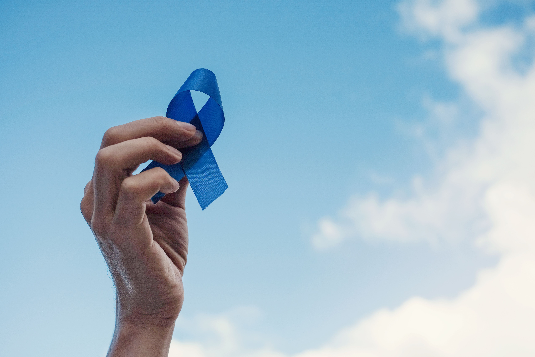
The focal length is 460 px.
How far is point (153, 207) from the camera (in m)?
0.288
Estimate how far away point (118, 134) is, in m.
0.217
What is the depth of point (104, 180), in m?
0.207
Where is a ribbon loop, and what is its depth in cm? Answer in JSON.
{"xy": [201, 151], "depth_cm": 25.5}
